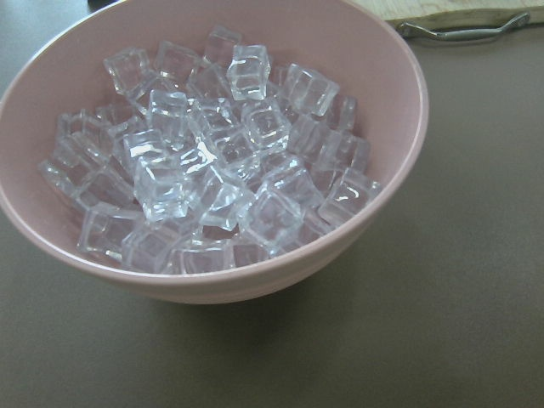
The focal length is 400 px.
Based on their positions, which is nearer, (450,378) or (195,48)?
(450,378)

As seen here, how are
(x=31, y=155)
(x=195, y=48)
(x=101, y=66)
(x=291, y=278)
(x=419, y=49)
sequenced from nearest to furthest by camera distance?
(x=291, y=278)
(x=31, y=155)
(x=101, y=66)
(x=195, y=48)
(x=419, y=49)

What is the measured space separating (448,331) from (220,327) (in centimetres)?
13.0

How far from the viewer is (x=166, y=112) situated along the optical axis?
247 mm

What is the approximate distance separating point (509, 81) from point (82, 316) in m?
0.367

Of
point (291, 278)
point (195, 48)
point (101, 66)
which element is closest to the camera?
point (291, 278)

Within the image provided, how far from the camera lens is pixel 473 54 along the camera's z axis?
1.140 feet

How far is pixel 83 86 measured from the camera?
0.759ft

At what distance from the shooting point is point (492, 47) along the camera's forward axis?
1.156ft

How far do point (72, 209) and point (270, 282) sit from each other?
0.117m

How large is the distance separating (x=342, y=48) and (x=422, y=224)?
0.123m

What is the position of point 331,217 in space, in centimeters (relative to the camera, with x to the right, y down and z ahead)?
(3.0, 0.5, 19.9)

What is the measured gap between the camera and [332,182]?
21.9cm

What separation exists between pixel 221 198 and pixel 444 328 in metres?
0.146

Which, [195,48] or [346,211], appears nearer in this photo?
[346,211]

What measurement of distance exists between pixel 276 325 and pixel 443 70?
0.260 metres

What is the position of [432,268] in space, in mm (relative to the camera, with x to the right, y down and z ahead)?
(98, 38, 244)

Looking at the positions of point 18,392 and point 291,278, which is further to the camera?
point 18,392

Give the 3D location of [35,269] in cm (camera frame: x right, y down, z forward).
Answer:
(-15.5, 4.1, 25.7)

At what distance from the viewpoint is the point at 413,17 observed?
35.9 cm

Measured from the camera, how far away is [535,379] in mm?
207

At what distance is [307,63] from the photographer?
0.260 metres

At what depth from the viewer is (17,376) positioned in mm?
221
